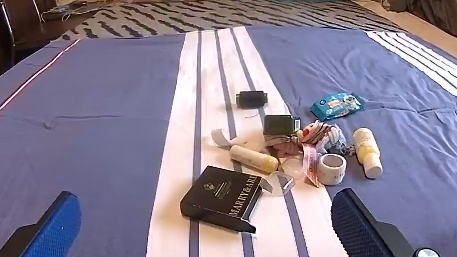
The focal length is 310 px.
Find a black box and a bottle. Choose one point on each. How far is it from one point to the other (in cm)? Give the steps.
Black box: at (223, 198), depth ≈ 31.7 cm
Bottle: at (367, 150), depth ≈ 36.3 cm
Gap in the image plane ≈ 19.6 cm
Depth gap = 36.3 - 31.7 = 4.6 cm
Straight-line distance = √(gap in the image plane² + depth gap²) = √(19.6² + 4.6²) = 20.1 cm
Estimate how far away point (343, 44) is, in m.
0.860
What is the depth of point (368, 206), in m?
0.307
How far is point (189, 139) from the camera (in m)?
0.457
